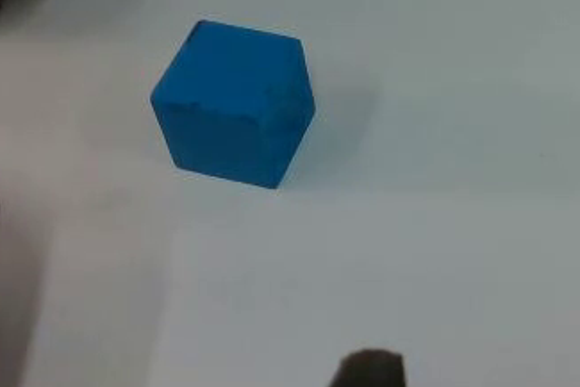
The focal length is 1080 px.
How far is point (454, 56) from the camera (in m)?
0.528
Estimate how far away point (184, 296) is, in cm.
44.6
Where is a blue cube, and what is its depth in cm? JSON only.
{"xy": [234, 106], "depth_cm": 44.8}
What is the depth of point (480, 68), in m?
0.522
